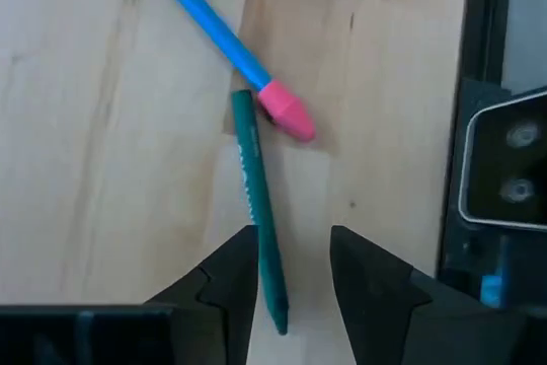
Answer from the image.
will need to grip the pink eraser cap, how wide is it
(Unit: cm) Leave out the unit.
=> 1.2
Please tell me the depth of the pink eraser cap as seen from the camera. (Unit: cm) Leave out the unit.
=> 11.9
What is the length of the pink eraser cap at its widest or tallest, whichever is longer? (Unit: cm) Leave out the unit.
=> 2.6
